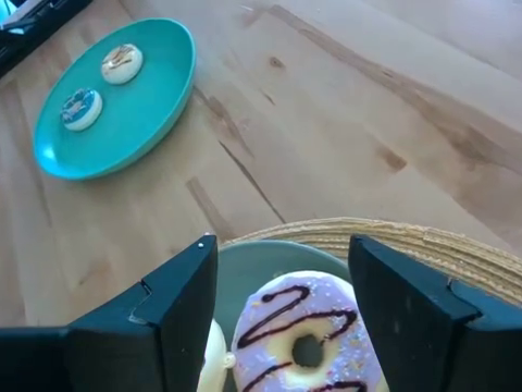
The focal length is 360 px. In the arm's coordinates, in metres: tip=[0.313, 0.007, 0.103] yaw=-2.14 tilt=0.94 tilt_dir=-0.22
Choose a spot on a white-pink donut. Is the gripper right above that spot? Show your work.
White-pink donut: at (303, 305)
Spot straight below the gripper: (350, 305)
Offset right in the picture ≈ -0.024 m
Offset up in the picture ≈ 0.002 m
Picture right, in the arm's axes = (cos(yaw), sin(yaw)) = (cos(-2.14), sin(-2.14)) = (-0.539, -0.842)
Picture up, in the arm's axes = (-sin(yaw), cos(yaw)) = (0.842, -0.539)
Move = offset right × picture right + offset up × picture up = -0.024 × (-0.539, -0.842) + 0.002 × (0.842, -0.539) = (0.015, 0.019) m
Goal = tip + move = (0.313, 0.007) + (0.015, 0.019) = (0.328, 0.026) m
Distance to move = √(0.015² + 0.019²) = 0.024 m
Lined up (within 0.02 m)? 0.024 ≥ 0.02, so no
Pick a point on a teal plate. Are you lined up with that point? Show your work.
Teal plate: at (78, 156)
Spot straight below the gripper: (350, 305)
Offset right in the picture ≈ -0.254 m
Offset up in the picture ≈ 0.171 m
Picture right, in the arm's axes = (cos(yaw), sin(yaw)) = (cos(-2.14), sin(-2.14)) = (-0.539, -0.842)
Picture up, in the arm's axes = (-sin(yaw), cos(yaw)) = (0.842, -0.539)
Move = offset right × picture right + offset up × picture up = -0.254 × (-0.539, -0.842) + 0.171 × (0.842, -0.539) = (0.281, 0.122) m
Goal = tip + move = (0.313, 0.007) + (0.281, 0.122) = (0.594, 0.129) m
Distance to move = √(0.281² + 0.122²) = 0.306 m
Lined up (within 0.02 m)? 0.306 ≥ 0.02, so no
